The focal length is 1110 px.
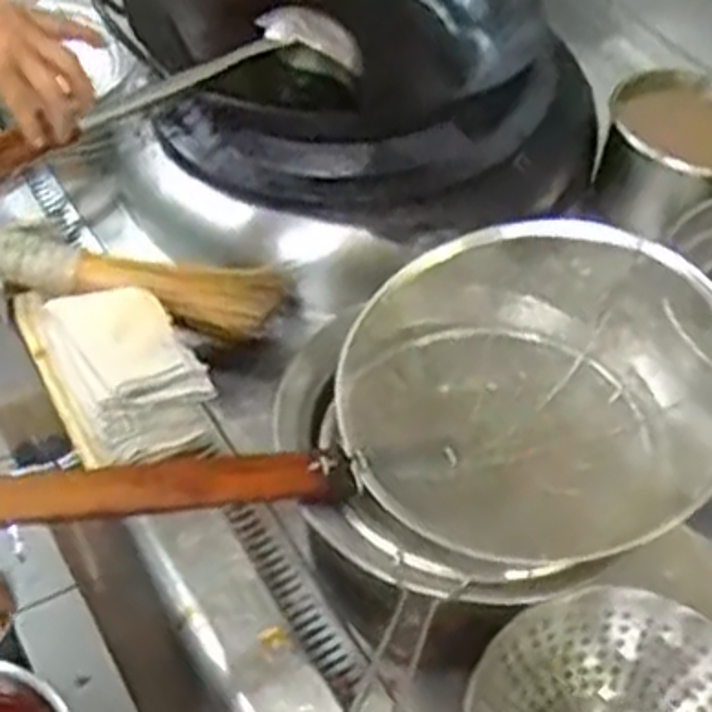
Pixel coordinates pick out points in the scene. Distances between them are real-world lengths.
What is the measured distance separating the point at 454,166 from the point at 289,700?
1.745ft

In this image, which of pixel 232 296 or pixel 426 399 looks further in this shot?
pixel 232 296

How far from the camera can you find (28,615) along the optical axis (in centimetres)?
159.6

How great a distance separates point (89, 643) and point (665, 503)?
1.060 meters

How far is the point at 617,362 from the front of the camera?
86.0cm

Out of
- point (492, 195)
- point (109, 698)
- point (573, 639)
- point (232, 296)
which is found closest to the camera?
point (573, 639)

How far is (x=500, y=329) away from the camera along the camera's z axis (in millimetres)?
875

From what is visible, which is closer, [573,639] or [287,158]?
[573,639]

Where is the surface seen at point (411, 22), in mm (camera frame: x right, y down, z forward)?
(58, -347, 1172)

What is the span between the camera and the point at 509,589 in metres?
0.742

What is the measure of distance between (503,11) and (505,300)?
445 mm

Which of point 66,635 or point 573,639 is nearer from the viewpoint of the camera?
point 573,639

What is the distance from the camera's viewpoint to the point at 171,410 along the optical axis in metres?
0.896

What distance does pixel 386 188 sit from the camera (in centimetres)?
108.7

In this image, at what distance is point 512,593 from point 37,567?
1.071 meters

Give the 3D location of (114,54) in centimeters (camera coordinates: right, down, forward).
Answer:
(-25.2, -31.5, 116.2)

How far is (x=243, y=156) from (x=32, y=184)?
239 millimetres

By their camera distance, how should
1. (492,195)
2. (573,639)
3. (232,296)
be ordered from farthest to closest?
1. (492,195)
2. (232,296)
3. (573,639)

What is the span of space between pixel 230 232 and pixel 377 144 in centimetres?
19.0

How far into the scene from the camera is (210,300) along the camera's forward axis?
1011 mm

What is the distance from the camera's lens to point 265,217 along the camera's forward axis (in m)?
1.156

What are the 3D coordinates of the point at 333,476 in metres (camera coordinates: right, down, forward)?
(-0.016, 0.086, 0.785)

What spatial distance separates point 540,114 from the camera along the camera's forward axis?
1.117m
